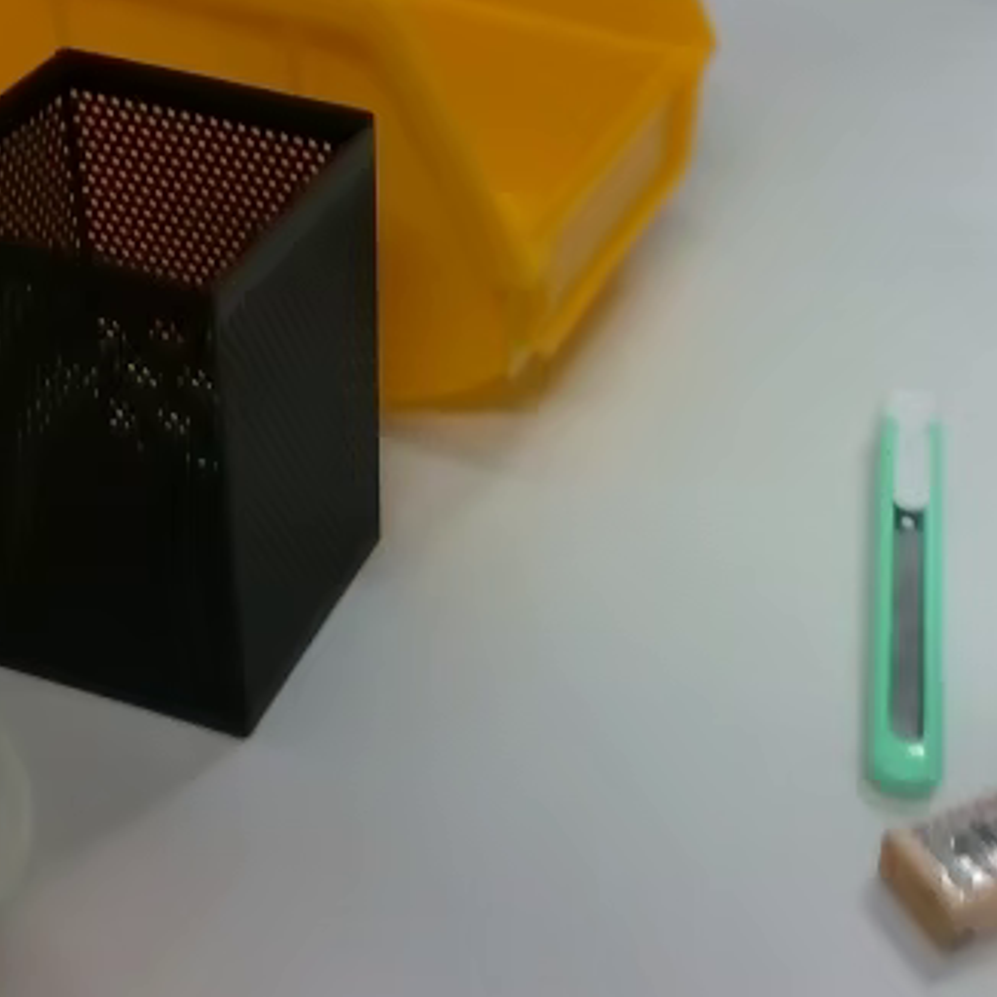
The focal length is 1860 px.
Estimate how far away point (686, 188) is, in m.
0.568
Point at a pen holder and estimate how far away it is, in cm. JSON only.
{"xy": [221, 377], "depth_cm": 32.5}
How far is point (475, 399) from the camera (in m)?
0.476
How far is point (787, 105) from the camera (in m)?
0.615
